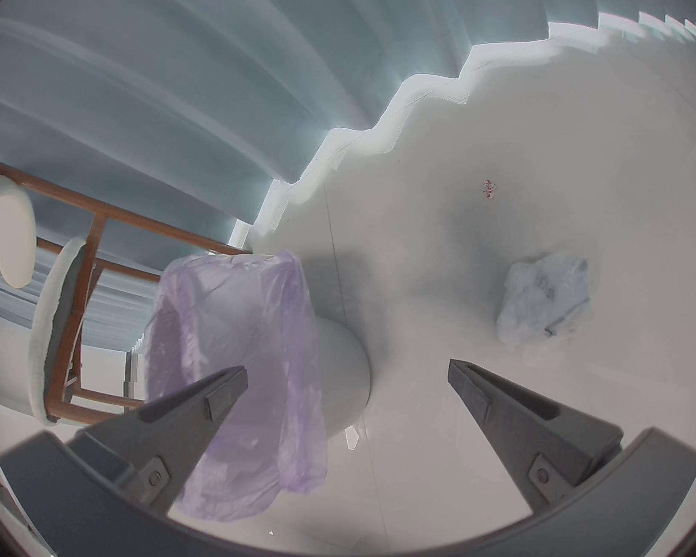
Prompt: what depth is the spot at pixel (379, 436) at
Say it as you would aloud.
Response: twenty-seven centimetres

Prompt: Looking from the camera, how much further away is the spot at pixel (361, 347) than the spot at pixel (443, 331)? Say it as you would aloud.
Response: six centimetres

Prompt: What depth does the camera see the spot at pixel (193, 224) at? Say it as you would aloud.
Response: fifty-five centimetres

